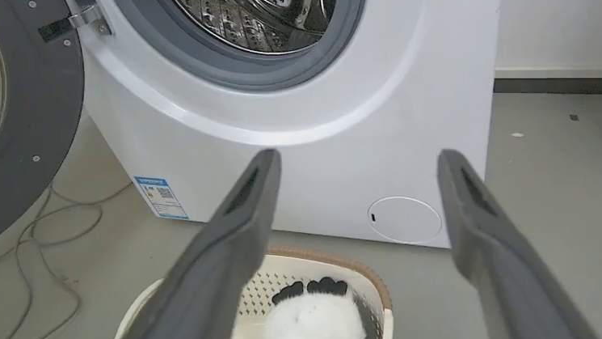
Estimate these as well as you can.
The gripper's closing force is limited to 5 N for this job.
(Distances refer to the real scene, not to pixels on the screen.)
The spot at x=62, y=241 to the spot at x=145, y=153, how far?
Best guess: 36.2 centimeters.
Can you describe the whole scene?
A white front-loading machine stands on a grey floor with its round door swung open to the left and its metal drum partly visible. Below it is a cream basket with a brown rim, holding something white and fluffy with black parts. Two grey gripper fingers extend into the view from the bottom, and a cable lies on the floor at the left.
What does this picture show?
A gripper's two grey fingers reach toward a basket on the floor in front of a white front-loading washing machine.
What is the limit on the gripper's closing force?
The closing force is limited to 5 N.
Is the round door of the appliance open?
Yes, it's open.
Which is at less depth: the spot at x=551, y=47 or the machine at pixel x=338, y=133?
Should be the machine at pixel x=338, y=133.
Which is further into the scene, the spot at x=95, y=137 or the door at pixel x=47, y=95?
The spot at x=95, y=137 is the more distant one.
